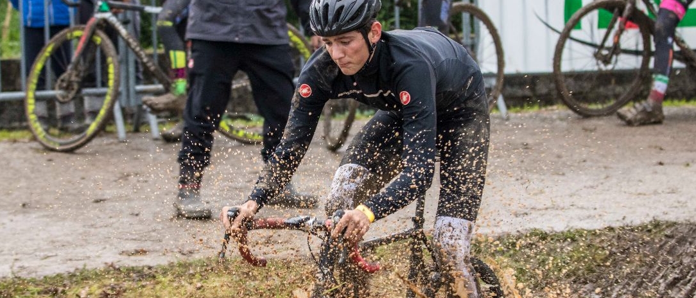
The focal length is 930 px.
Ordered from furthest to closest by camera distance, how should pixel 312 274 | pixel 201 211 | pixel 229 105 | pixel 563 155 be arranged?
pixel 229 105
pixel 563 155
pixel 201 211
pixel 312 274

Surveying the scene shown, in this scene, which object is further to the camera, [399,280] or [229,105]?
[229,105]

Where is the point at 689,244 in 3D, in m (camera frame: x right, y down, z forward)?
(2.06, 0.57, 5.57)

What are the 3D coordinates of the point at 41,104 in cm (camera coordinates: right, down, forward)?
(-295, -43, 892)

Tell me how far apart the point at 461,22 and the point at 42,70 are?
14.7 ft

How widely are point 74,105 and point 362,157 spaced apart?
20.2 feet

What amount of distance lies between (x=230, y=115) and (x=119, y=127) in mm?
1102

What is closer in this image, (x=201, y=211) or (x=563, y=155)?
(x=201, y=211)

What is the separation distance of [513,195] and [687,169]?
1.61 m

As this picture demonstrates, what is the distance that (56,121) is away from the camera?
9.57 m

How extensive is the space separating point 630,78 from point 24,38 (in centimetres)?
619

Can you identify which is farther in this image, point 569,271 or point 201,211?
point 201,211

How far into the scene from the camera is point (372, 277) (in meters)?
4.50

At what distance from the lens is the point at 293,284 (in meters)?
4.84

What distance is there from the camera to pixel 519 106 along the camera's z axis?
35.2 ft

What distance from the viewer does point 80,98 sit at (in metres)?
9.91

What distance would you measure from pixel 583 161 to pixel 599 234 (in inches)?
86.8

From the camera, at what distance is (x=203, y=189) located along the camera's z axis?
715 cm

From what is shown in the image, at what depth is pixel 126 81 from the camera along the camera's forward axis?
30.9 feet

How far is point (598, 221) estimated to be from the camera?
592 centimetres

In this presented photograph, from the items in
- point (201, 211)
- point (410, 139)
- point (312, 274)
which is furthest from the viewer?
point (201, 211)

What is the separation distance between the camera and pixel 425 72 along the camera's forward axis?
12.8 ft

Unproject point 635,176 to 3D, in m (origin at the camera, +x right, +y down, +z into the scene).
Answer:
(2.25, 0.22, 7.22)
